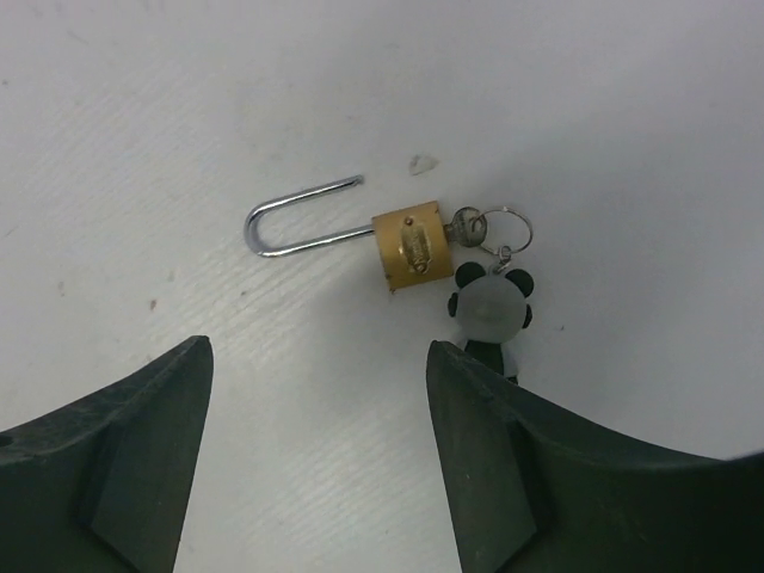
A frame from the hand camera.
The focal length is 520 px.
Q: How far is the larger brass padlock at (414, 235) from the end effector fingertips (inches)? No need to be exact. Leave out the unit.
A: 3
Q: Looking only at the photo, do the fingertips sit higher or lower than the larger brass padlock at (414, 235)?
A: lower
